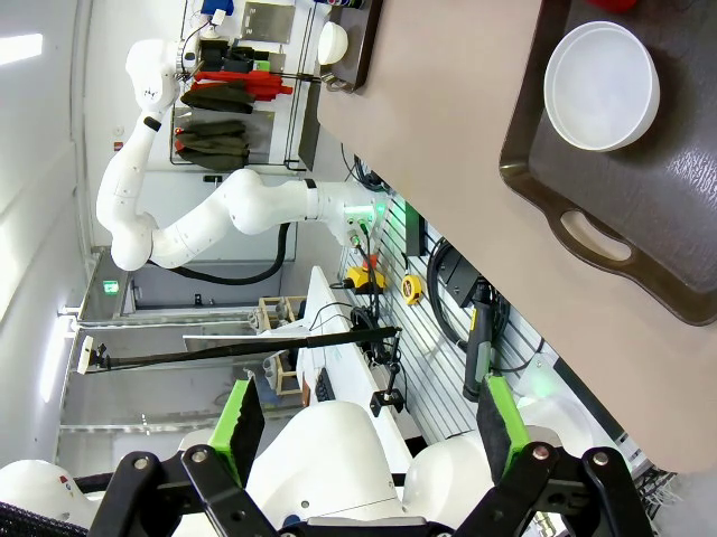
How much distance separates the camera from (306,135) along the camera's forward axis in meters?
4.01

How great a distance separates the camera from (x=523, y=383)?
1.991ft

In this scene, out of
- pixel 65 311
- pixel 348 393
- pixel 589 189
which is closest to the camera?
pixel 589 189

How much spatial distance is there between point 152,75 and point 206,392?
2.92 meters

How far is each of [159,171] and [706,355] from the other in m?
4.35

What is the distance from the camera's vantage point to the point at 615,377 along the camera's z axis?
316 millimetres

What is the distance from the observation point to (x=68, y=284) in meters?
3.06

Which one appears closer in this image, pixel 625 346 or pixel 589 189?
pixel 625 346

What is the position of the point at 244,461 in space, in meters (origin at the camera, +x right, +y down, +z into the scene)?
(-0.034, 0.055, 0.108)

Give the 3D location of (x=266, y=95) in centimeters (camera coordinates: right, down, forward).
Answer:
(-90.2, -175.4, 360.9)

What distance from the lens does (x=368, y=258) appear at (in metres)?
1.05

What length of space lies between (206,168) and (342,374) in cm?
326.5

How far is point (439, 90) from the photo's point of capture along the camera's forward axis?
1.853 feet

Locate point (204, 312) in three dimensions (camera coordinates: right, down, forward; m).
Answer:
(-1.666, 0.393, 4.156)

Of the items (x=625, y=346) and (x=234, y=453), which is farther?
(x=625, y=346)

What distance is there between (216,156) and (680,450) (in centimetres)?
408.9

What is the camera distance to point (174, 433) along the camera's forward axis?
9.241 ft

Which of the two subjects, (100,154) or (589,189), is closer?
(589,189)

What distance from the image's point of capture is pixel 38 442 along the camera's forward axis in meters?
2.12

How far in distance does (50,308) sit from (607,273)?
3.66m

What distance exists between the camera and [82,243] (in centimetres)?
337.4

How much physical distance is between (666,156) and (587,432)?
0.38m

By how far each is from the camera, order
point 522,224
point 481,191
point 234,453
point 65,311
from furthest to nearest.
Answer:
point 65,311
point 481,191
point 522,224
point 234,453
